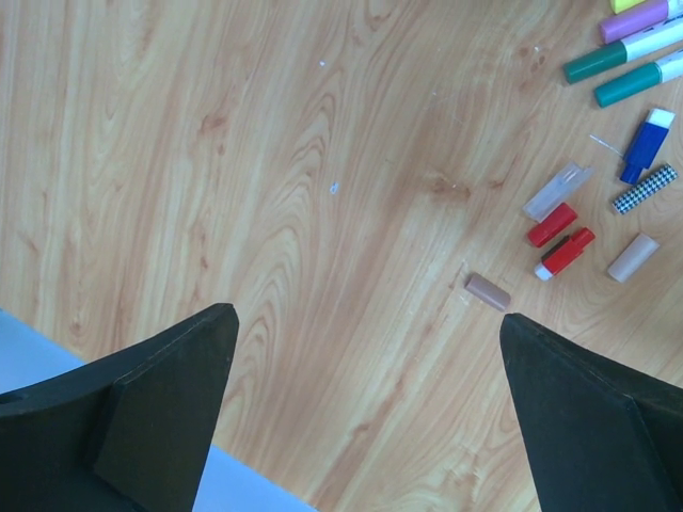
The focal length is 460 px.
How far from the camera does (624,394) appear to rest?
76 mm

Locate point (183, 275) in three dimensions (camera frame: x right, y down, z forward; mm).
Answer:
(-135, 17, 404)

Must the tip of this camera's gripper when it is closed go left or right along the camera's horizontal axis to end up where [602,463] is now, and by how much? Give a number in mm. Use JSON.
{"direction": "right", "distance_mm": 40}

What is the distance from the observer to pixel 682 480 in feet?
0.195

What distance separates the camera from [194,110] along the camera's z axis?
1.159ft

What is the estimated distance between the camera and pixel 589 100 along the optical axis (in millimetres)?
257

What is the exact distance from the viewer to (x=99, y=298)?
448mm

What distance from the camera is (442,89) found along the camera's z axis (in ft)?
0.934

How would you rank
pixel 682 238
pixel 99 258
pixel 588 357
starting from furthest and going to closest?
1. pixel 99 258
2. pixel 682 238
3. pixel 588 357

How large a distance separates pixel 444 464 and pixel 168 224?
30.0cm

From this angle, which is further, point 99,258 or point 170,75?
point 99,258

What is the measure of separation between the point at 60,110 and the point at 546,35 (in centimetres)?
38.2

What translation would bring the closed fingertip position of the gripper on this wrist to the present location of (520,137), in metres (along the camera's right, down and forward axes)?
(0.101, -0.093, 0.127)

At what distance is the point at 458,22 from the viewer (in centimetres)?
27.1

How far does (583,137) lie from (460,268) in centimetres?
11.1

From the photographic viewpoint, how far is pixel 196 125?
0.356m

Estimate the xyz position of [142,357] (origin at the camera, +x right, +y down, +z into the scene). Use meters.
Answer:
(-0.042, 0.022, 0.100)

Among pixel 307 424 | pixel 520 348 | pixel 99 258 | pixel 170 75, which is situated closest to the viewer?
pixel 520 348

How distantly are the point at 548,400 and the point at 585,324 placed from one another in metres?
0.217

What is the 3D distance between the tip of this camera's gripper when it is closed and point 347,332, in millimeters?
215

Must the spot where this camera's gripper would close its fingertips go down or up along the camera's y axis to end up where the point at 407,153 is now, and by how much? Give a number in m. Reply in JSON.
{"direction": "up", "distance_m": 0.088}

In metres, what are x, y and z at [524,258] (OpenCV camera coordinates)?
(0.120, 0.002, 0.295)

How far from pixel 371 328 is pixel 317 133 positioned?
148 mm

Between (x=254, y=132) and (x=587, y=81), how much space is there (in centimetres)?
22.1

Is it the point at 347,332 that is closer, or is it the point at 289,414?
the point at 347,332

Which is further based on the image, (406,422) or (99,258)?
(99,258)

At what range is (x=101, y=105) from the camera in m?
0.383
